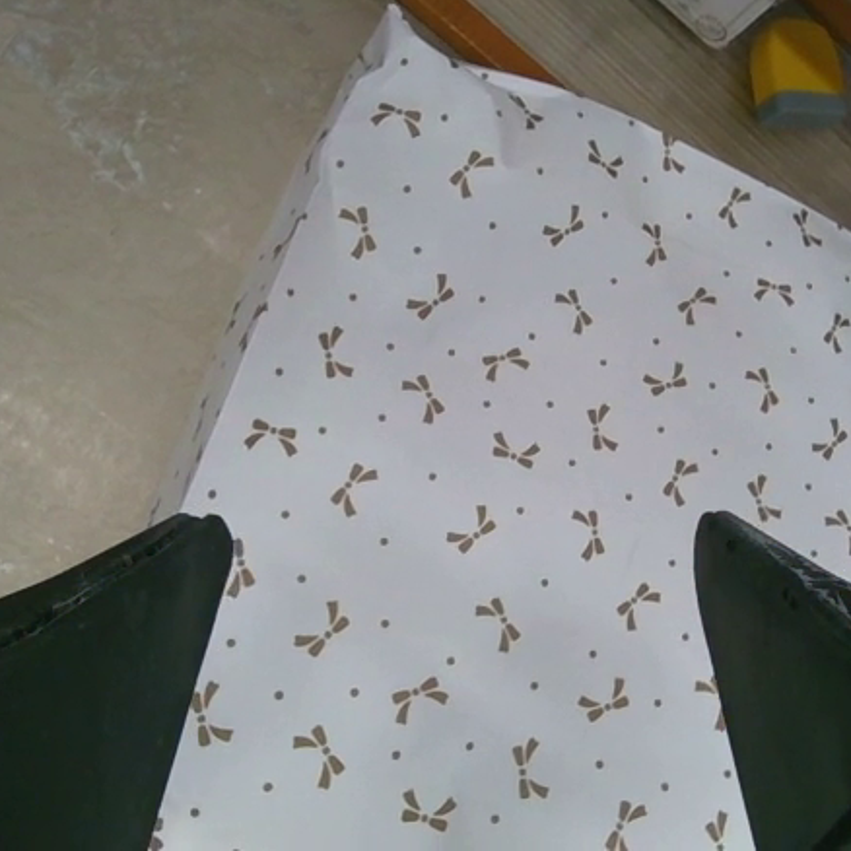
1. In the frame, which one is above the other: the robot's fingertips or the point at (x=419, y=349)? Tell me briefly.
In the frame, the point at (x=419, y=349) is above the robot's fingertips.
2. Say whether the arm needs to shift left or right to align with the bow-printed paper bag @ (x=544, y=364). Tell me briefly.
Easy: right.
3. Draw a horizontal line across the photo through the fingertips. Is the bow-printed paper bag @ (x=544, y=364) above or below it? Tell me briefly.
The bow-printed paper bag @ (x=544, y=364) appears above the fingertips in the photo.
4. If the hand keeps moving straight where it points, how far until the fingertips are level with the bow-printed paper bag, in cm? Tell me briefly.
13.3 centimeters along the approach axis.
